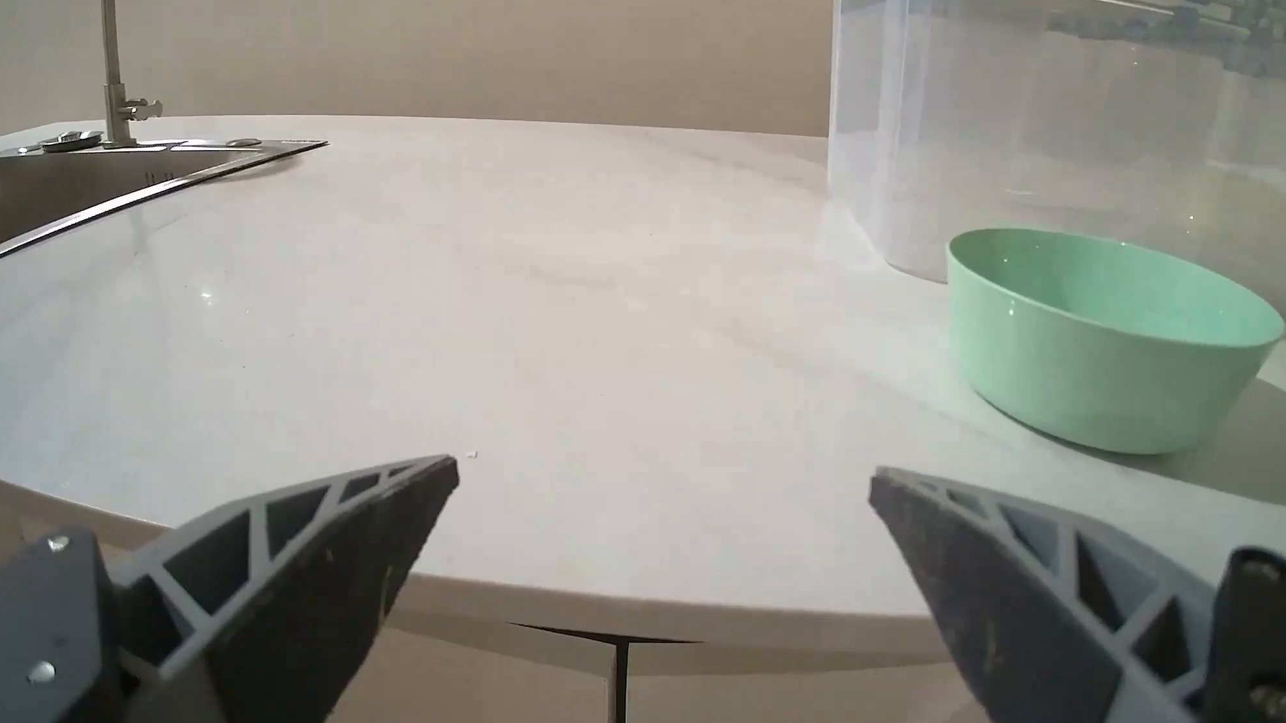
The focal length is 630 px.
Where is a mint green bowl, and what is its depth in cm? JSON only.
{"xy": [1114, 336], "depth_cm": 16.4}
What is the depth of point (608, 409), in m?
0.20
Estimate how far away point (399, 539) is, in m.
0.09
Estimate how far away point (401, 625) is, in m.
0.14
